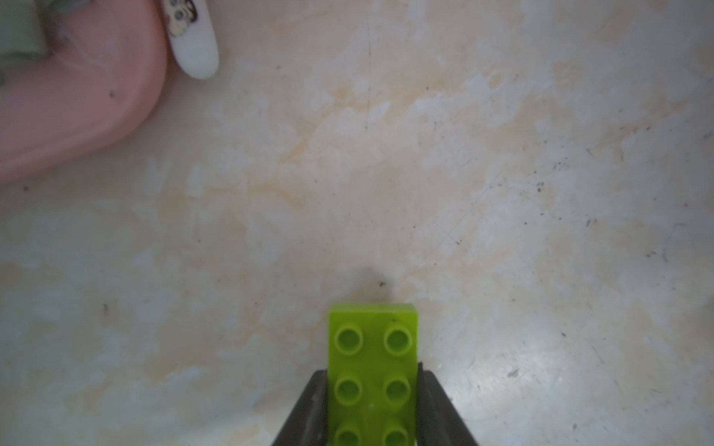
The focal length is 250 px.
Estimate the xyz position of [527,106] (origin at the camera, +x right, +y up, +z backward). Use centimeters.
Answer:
(6.5, 4.9, -10.1)

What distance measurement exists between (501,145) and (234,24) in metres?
0.11

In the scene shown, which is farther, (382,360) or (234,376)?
(234,376)

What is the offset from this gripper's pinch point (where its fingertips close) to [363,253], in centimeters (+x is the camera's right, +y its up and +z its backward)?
(-0.1, 4.4, -0.6)

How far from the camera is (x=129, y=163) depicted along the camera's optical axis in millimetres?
97

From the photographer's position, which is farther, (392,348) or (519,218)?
(519,218)

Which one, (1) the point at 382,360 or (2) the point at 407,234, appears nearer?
(1) the point at 382,360

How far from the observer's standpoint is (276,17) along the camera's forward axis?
9.6 centimetres

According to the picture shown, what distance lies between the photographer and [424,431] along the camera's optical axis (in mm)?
77

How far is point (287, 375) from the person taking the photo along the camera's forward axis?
10.2cm

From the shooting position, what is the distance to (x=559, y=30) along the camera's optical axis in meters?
0.10

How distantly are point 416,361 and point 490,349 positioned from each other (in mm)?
44

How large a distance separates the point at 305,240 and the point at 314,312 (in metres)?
0.03

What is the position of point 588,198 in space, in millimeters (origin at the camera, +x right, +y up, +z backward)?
(91, 15, -103)

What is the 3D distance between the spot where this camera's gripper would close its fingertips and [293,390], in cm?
3.2

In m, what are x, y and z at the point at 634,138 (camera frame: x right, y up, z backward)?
(0.110, 0.038, -0.102)

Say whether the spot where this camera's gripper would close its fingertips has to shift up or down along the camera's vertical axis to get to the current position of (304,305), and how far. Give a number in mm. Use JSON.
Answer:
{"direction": "up", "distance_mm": 24}

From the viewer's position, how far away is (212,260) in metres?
0.10

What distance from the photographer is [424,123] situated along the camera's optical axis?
10.0 centimetres

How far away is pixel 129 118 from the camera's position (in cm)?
9.0

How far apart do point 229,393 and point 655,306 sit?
181mm

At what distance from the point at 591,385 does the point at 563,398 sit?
13mm

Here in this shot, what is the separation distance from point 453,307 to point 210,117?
12.0 cm

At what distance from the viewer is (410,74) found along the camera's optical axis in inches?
3.89

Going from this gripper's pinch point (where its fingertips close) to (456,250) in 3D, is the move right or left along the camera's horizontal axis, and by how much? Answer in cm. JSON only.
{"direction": "right", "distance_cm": 3.7}
